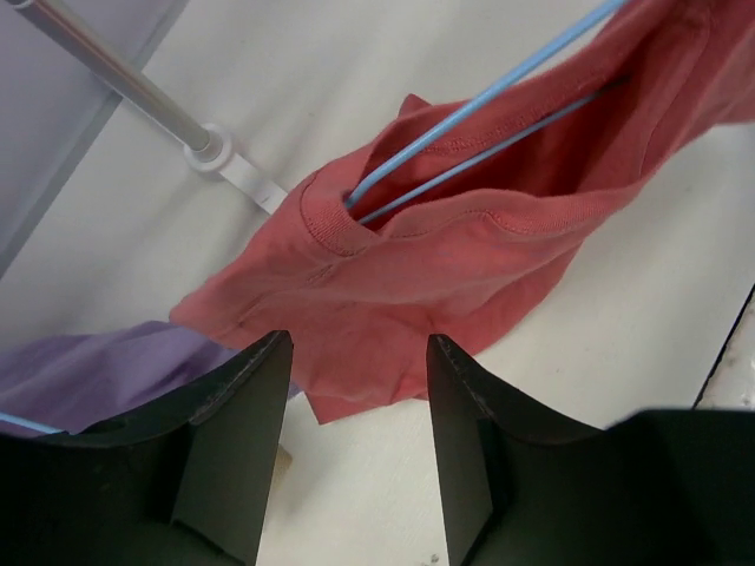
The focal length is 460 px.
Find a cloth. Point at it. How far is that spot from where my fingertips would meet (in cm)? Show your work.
Where the fingertips would meet: pixel (355, 342), depth ≈ 14.9 cm
Cloth: pixel (457, 264), depth ≈ 23.3 cm
Ahead = object depth - fingertip depth = 23.3 - 14.9 = 8.4 cm
Right of the fingertips ≈ 4.8 cm
Down from the fingertips ≈ -3.0 cm
Total distance = √(ahead² + right² + down²) = √(8.4² + 4.8² + (-3.0)²) = 10.1 cm
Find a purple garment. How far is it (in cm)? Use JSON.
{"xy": [61, 382], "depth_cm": 35.5}
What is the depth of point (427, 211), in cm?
18.7
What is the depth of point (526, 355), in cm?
45.1
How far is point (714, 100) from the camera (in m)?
0.187
